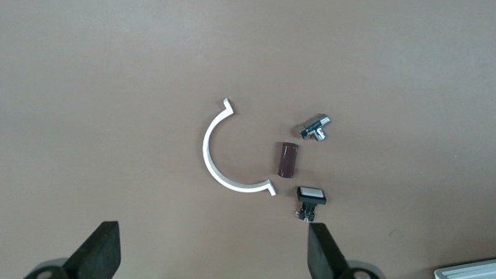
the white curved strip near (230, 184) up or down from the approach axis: down
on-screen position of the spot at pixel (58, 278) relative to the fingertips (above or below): below
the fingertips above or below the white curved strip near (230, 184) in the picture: below
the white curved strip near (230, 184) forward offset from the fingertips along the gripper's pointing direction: 430 mm
